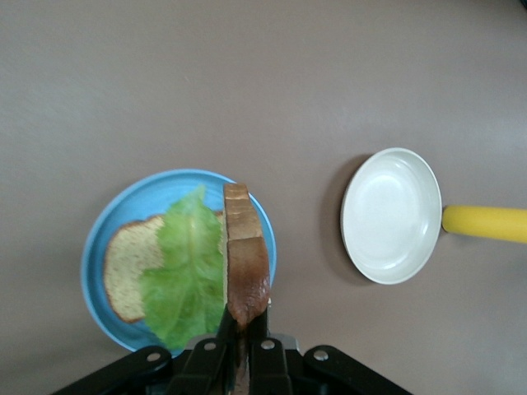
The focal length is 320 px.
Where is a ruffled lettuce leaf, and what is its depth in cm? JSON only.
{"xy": [188, 267], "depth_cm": 33.7}
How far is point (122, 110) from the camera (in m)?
0.32
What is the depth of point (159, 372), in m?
0.10
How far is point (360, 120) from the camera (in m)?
0.46
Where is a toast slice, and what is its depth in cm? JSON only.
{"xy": [132, 267], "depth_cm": 31.9}
